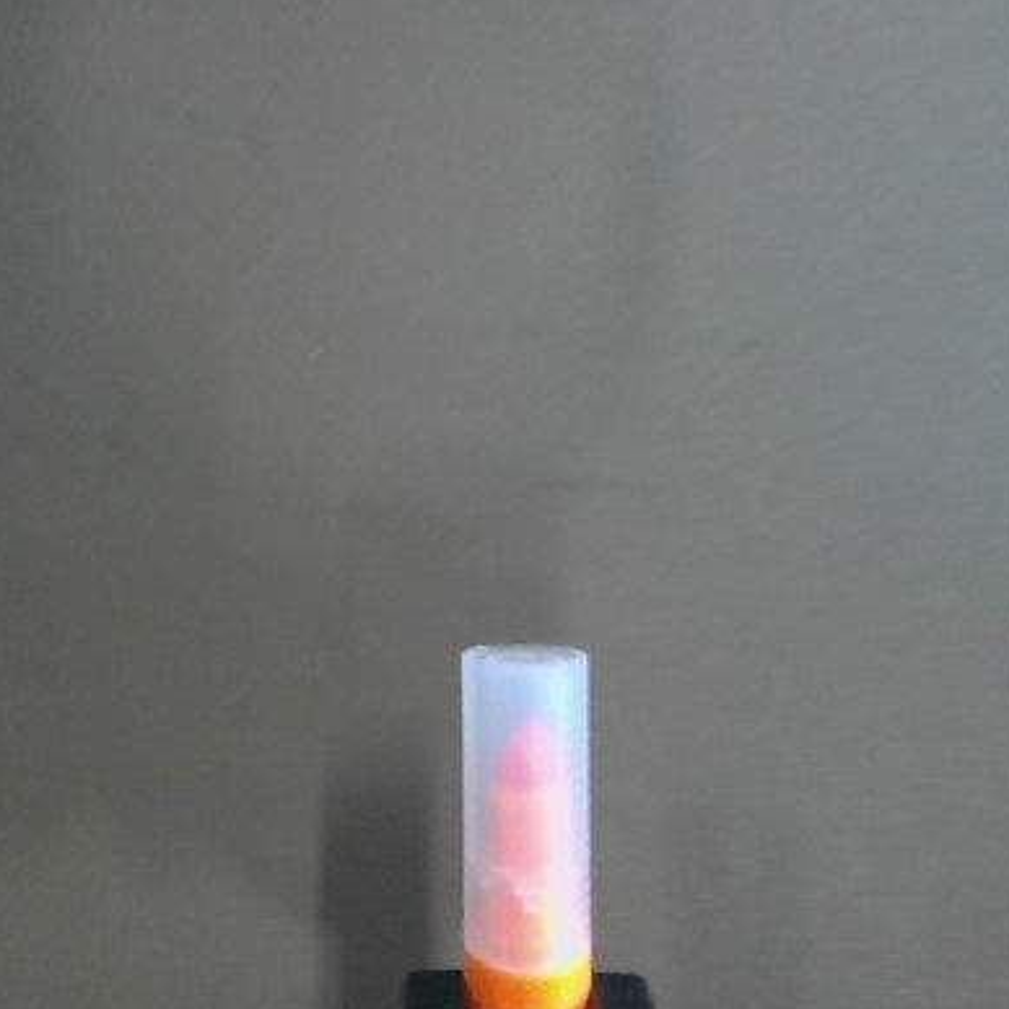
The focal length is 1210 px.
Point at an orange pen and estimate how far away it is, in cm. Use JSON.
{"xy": [527, 924], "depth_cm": 14.2}
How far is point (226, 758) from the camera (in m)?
0.18
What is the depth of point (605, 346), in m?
0.19
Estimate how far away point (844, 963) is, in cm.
18.3
